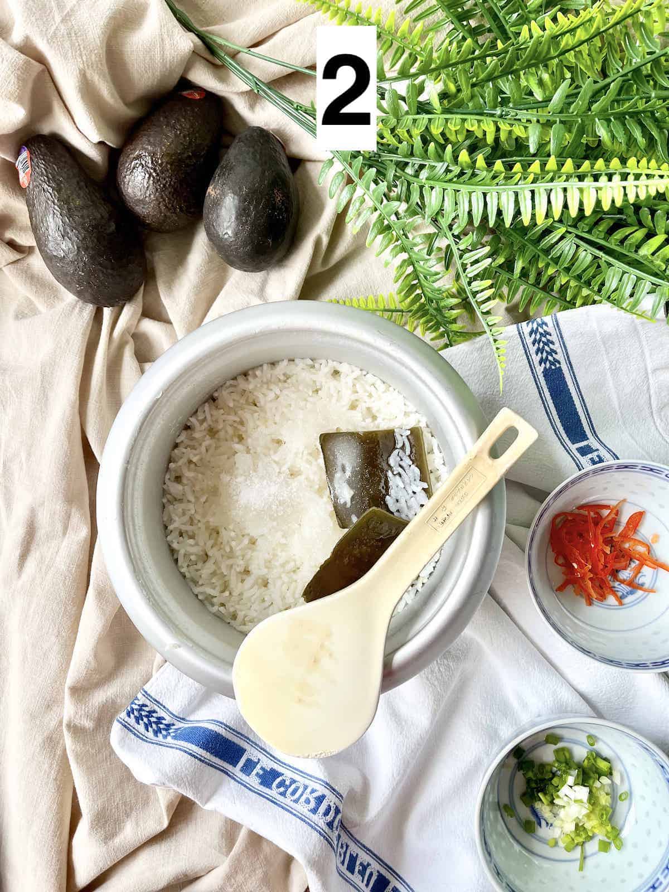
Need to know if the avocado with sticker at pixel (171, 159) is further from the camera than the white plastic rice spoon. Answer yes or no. yes
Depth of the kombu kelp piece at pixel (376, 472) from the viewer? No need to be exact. 62 centimeters
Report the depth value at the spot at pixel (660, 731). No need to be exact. 67 centimeters
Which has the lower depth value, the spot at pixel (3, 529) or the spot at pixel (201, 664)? the spot at pixel (201, 664)
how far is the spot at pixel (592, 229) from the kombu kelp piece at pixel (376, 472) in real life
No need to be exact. 17 centimeters
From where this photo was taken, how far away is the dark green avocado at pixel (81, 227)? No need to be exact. 66 centimeters
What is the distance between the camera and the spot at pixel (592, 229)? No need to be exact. 61 centimeters
